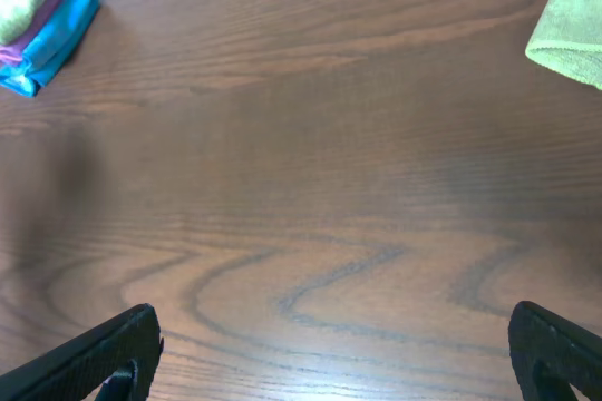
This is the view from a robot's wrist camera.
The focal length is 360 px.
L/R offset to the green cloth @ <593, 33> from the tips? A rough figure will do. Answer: 19 centimeters to the right
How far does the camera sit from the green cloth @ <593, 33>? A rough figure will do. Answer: 26 centimeters
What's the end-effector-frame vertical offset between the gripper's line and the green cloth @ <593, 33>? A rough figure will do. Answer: 7 centimeters up
